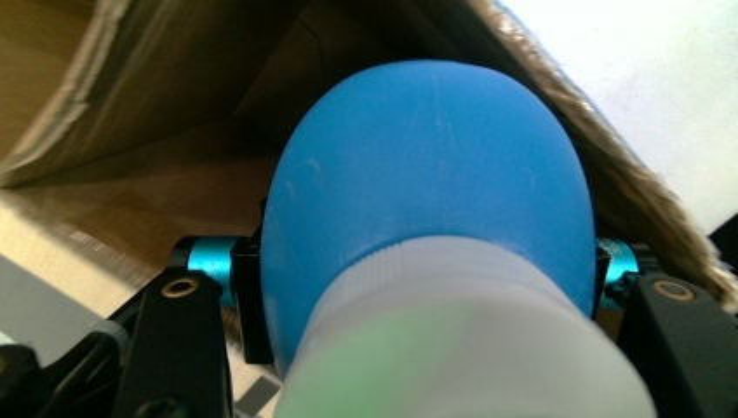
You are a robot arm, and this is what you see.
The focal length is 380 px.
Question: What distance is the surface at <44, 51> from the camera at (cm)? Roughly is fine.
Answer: 14 centimetres.

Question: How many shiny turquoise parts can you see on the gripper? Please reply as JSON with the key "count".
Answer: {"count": 2}

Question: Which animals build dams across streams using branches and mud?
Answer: Beavers build dams across streams using branches and mud.

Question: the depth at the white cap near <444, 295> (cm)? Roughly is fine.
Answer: 6 centimetres.

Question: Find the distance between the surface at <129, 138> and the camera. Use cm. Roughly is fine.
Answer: 12 centimetres.

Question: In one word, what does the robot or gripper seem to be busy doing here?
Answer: Grasping

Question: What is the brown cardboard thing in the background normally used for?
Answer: Storing or shipping things

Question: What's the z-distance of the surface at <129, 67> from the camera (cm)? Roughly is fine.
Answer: 9 centimetres.

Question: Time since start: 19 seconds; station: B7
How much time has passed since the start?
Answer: 19 seconds

